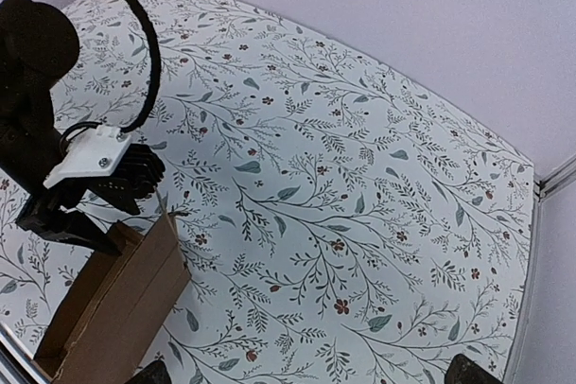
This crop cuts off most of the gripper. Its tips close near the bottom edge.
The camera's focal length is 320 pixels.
Operator: Would the gripper still be short of the cardboard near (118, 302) after advancing 4.7 centimetres in the direction it points?
a: No
b: Yes
Robot: b
Operator: Should the TCP slide left or right to align with the cardboard?
a: left
b: right
Robot: a
